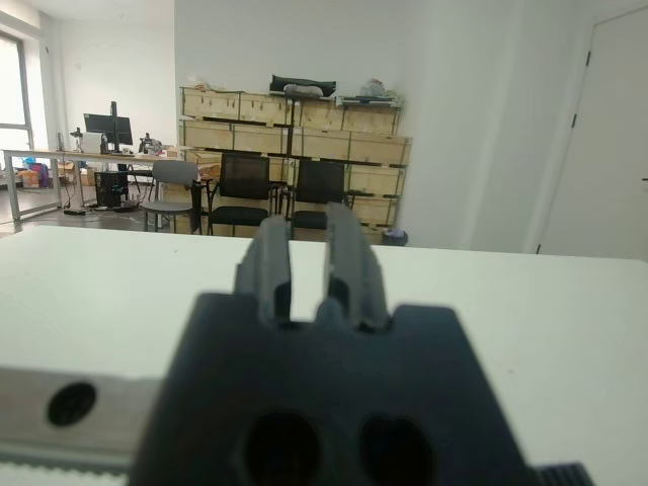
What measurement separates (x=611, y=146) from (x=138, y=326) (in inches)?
107.30

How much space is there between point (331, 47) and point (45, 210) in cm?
306.5

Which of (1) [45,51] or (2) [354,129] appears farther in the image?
(1) [45,51]

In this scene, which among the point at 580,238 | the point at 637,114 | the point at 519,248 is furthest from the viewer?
the point at 519,248

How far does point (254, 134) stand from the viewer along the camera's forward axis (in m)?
2.541

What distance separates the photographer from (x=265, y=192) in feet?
7.601

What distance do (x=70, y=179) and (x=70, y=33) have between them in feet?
5.147

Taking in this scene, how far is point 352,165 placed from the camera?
2552 mm

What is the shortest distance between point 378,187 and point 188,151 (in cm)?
163.8

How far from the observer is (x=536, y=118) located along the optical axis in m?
2.246

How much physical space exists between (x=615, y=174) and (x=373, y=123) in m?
1.693

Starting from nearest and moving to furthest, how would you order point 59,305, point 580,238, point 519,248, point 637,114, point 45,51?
point 59,305
point 637,114
point 580,238
point 519,248
point 45,51

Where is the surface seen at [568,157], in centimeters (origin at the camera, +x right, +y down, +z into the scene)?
(194.7, -64.8, 218.8)

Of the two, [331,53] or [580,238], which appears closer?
[580,238]

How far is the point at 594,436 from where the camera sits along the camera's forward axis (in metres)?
0.211

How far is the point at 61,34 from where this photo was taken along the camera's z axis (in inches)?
121.30

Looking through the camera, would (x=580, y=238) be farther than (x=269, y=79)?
No

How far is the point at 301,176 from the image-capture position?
2402 millimetres

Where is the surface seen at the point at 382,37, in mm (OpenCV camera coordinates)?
(677, -1842, 2653)

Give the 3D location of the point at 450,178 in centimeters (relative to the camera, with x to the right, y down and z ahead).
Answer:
(118.5, -54.4, 246.2)

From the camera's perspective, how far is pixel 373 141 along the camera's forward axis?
251.4 centimetres

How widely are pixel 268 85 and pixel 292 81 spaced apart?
1.155 feet

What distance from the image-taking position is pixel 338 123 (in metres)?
2.605
